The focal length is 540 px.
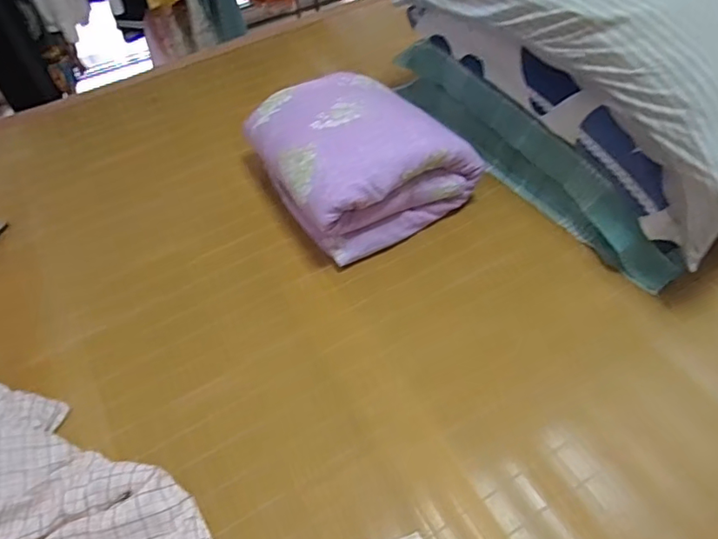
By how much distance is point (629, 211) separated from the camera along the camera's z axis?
83.8cm

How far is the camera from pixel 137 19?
164.8cm

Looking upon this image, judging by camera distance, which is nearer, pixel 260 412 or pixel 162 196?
pixel 260 412

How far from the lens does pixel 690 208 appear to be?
2.365ft

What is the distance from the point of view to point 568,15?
0.771 meters

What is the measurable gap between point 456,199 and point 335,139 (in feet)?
0.812

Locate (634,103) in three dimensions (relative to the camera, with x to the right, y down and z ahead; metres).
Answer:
(0.374, -0.227, 0.729)

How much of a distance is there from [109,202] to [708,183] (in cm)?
103.6

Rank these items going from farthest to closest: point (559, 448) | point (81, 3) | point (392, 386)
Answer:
point (81, 3)
point (392, 386)
point (559, 448)

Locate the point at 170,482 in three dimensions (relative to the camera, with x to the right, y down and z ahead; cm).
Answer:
(-23.7, 26.9, 67.5)

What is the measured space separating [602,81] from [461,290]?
0.373 metres

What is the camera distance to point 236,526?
2.175 feet

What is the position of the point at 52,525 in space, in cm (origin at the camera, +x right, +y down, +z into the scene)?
(-36.7, 30.7, 64.2)

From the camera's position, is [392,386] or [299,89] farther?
[299,89]

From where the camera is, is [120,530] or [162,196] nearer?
[120,530]

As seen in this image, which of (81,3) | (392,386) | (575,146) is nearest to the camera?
(392,386)

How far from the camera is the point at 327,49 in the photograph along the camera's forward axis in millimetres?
1524

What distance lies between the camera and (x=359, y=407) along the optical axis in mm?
766

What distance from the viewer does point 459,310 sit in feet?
2.833

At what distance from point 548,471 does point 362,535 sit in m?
0.254

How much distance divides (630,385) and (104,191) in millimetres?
1033

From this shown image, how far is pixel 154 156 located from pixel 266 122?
0.330 meters

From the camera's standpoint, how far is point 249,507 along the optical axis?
2.227 feet
